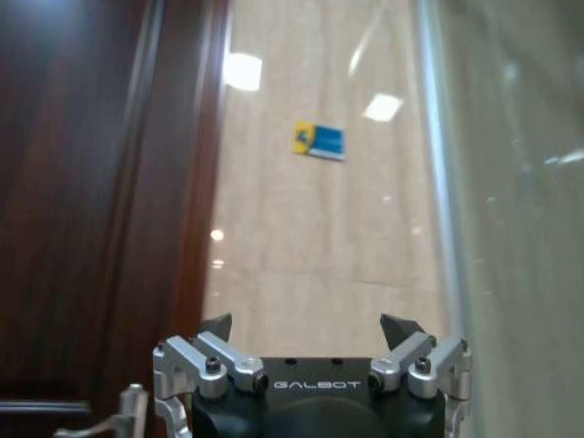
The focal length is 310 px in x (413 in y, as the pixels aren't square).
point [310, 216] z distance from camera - 67 cm.
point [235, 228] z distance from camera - 63 cm.
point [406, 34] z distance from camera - 89 cm.
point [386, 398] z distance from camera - 12 cm.
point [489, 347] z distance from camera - 67 cm.
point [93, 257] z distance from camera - 65 cm.
